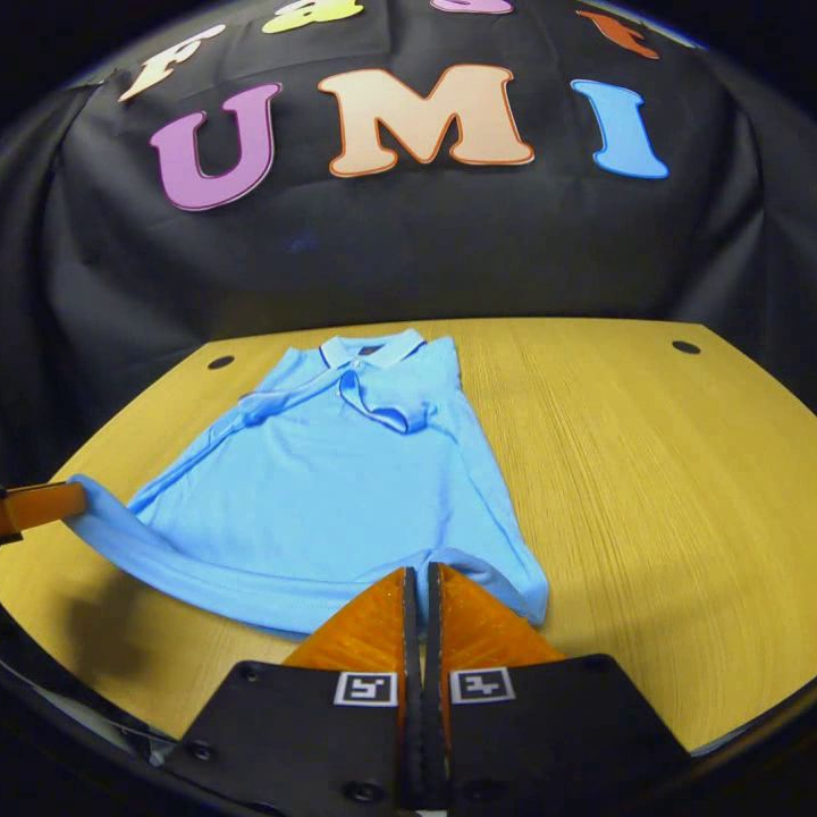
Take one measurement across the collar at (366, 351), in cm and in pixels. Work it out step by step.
Physical size ≈ 15.2 cm
Endpoints: (322, 357), (421, 345)
Apparent size = √((421 − 322)² + (357 − 345)²) = 100 px
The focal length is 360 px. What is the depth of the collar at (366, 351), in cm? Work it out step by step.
Distance from the camera = focal length × physical size / apparent size = 360 × 15.2 / 100 = 54.7 cm
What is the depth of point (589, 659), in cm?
6.2
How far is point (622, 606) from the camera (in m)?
0.19
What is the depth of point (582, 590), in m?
0.20
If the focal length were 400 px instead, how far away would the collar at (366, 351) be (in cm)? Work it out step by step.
Distance from the camera = focal length × physical size / apparent size = 400 × 15.2 / 100 = 60.8 cm
